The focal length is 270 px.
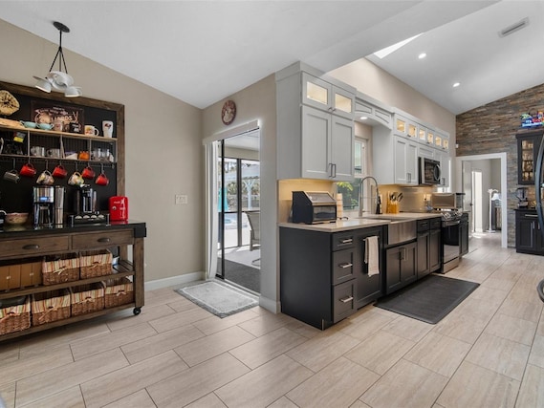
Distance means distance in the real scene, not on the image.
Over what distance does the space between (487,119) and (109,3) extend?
821cm

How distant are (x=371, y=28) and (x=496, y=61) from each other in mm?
4402

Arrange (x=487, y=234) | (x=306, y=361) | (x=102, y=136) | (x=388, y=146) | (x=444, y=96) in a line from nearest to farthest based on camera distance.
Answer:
(x=306, y=361) < (x=102, y=136) < (x=388, y=146) < (x=444, y=96) < (x=487, y=234)

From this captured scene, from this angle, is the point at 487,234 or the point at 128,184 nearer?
the point at 128,184

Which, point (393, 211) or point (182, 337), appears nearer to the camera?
point (182, 337)

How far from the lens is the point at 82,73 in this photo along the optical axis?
9.68 feet

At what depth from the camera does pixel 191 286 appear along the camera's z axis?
368cm

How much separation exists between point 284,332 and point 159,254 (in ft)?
6.74

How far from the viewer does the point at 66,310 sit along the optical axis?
2.35m

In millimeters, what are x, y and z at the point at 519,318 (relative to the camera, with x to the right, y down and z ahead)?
(2458, 1143, 2816)

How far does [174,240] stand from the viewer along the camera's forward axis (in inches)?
147

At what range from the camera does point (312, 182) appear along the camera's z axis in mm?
3252

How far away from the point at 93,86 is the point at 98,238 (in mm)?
1824

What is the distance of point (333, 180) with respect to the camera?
3.06 metres

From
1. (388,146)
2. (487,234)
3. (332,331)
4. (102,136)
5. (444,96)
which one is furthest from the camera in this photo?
(487,234)

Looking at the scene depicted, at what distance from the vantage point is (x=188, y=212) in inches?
154

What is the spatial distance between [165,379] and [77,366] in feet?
2.37

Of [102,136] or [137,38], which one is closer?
[137,38]

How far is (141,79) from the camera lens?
3.33m

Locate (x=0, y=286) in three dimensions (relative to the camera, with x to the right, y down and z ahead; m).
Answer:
(-2.21, 0.67, 2.09)

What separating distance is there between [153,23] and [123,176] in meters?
1.71

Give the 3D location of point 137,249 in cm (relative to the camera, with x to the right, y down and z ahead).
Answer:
(-140, 47, 272)

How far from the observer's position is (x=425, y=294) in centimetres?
344
